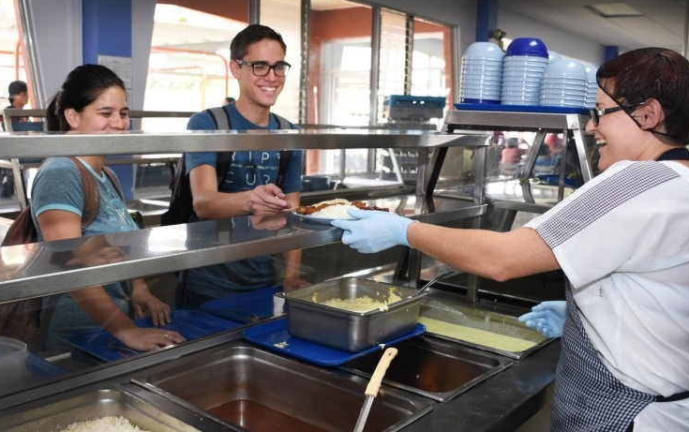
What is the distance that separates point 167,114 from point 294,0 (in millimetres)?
3441

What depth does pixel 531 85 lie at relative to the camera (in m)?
2.30

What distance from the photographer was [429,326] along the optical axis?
201 cm

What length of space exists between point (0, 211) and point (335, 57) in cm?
490

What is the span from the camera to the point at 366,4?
7.67 metres

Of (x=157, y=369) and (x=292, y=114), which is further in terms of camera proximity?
(x=292, y=114)

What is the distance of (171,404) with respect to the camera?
1.36m

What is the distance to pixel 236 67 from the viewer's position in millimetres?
2282

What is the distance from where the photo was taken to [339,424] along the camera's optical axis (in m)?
1.50

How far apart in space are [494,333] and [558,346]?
0.71 feet

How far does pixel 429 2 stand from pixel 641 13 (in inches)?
144

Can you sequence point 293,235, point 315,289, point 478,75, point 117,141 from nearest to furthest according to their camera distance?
point 117,141 → point 293,235 → point 315,289 → point 478,75

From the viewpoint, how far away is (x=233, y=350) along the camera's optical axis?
167cm

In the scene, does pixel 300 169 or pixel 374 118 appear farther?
pixel 374 118

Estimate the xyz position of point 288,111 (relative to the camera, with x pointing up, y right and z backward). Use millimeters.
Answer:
(1175, -629, -7251)

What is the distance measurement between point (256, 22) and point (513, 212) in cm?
469

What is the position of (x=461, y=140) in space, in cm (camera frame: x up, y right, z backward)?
(24, 37, -205)

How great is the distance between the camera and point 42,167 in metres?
1.81

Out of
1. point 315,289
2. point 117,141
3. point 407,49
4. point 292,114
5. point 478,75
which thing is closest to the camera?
point 117,141

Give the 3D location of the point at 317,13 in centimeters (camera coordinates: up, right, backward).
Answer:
(238, -32, -760)

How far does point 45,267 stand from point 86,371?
46 cm

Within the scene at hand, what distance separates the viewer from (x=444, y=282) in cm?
247

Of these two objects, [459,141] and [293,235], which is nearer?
[293,235]
